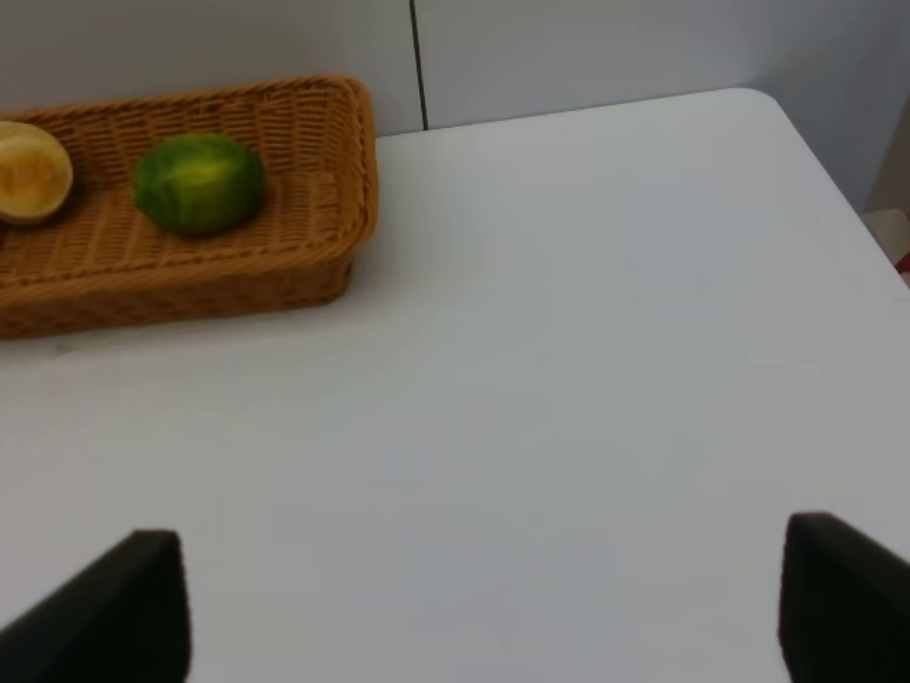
- Sideways move to line up with the tan basket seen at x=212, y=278, please.
(1) 129 millimetres to the right
(2) 129 millimetres to the left
- 2
- Forward distance along the gripper's axis, fingertips to the tan basket?
(1) 229 millimetres
(2) 90 millimetres
(3) 143 millimetres
(4) 367 millimetres
- 4
